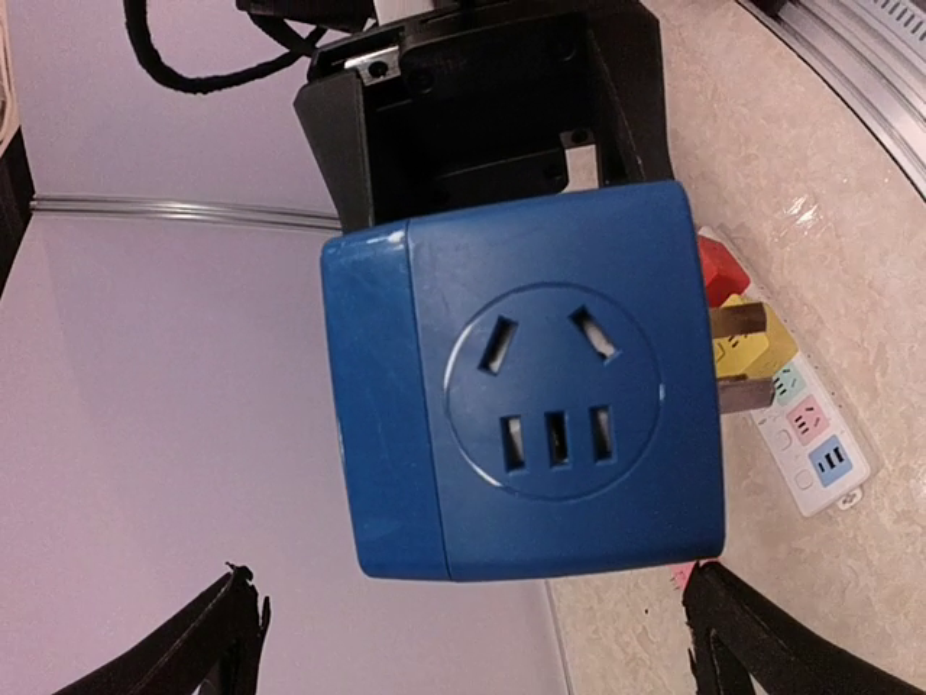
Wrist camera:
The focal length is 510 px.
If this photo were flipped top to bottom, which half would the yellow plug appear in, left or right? right
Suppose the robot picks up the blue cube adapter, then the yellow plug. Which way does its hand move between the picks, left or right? right
